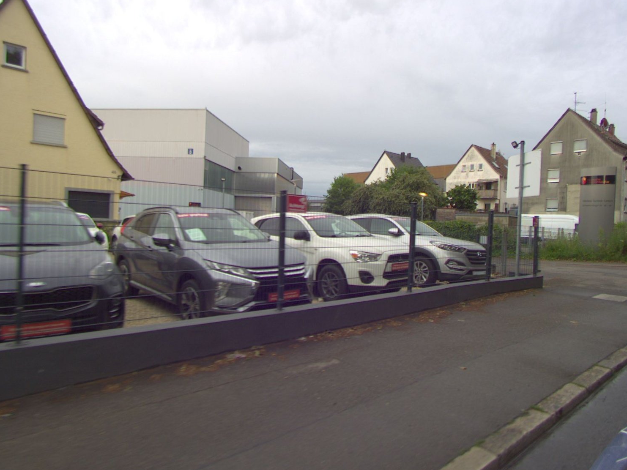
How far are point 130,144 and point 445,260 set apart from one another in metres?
41.5

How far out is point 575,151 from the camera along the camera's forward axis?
138ft

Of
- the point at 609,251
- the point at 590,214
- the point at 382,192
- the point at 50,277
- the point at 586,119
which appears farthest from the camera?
the point at 382,192

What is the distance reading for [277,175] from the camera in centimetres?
5291

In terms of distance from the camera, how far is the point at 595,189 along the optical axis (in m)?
19.3

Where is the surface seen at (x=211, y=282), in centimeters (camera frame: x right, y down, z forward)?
(-127, 56, 519)

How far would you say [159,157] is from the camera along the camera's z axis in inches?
1669

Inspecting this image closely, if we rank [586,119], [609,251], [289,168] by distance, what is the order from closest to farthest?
[609,251] → [586,119] → [289,168]

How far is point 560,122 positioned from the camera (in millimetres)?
43186

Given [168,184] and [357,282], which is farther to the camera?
[168,184]

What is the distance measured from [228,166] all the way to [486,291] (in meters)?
45.1

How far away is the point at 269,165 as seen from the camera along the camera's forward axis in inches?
2057

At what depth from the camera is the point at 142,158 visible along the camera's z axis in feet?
140

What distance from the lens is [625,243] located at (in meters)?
17.6

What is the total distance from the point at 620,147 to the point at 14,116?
4679cm

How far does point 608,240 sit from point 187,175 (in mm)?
35180

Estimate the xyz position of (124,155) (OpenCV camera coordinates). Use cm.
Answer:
(-1973, -796, 4277)

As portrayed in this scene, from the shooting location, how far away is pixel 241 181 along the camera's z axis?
52.8 meters

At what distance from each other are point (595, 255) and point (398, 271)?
1549cm

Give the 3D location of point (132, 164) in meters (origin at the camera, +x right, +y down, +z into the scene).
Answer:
(-18.79, -7.04, 42.75)

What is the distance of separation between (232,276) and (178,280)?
1154 millimetres

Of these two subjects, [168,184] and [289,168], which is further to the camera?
[289,168]
